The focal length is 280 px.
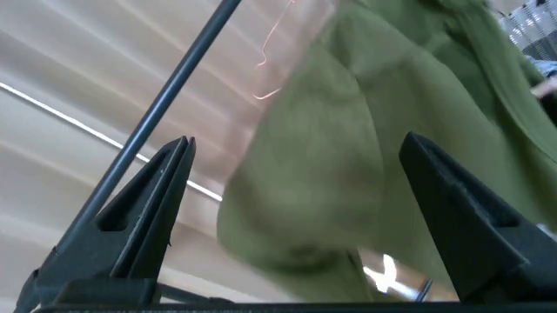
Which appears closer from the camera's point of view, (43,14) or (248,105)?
(43,14)

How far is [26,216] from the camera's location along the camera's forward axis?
0.547 meters

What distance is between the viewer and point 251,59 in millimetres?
680

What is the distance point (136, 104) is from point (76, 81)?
0.358 ft

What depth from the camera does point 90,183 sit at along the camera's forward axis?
57.4 centimetres

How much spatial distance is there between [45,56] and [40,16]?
0.213 ft

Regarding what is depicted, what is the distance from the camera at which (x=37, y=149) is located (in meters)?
0.526

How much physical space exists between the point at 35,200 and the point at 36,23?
32.6 centimetres

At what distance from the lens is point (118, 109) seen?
578mm

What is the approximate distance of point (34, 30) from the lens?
0.487 meters

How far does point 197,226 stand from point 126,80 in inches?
14.60

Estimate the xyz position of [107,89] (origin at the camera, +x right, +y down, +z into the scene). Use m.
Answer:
(-0.332, -0.130, 0.559)

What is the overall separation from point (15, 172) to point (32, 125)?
0.310ft

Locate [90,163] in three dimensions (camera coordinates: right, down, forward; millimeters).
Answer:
(-370, 15, 567)

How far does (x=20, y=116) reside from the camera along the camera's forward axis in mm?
504

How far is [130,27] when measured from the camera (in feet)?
1.804

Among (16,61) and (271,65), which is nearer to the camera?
(16,61)

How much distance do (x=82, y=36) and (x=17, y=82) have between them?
0.443 feet

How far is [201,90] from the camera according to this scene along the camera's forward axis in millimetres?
645

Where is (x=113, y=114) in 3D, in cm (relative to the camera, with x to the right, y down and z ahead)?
(-33.0, -8.4, 57.7)
